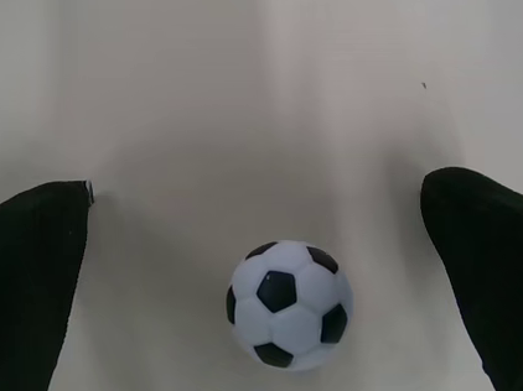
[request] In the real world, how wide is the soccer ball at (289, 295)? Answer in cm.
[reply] 2.2 cm
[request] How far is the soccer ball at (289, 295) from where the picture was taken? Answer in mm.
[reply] 85 mm
